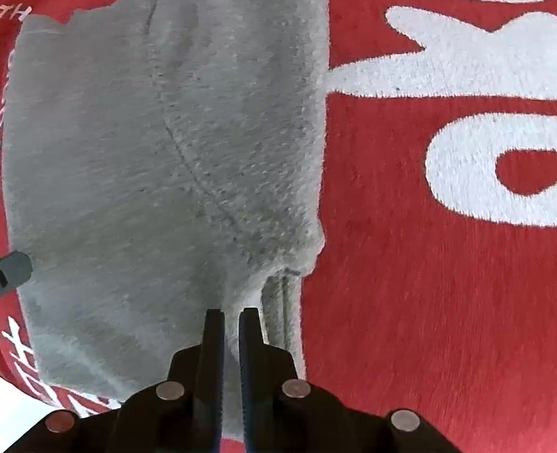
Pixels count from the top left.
The distance separating the red blanket at [468, 299] and the grey garment at [168, 160] is roughly 15 centimetres.
The direct distance between the red cover at [497, 299] and the spot at [317, 363] works out to 10 centimetres.
The distance from the camera to the grey garment at [168, 160] is 15 centimetres.
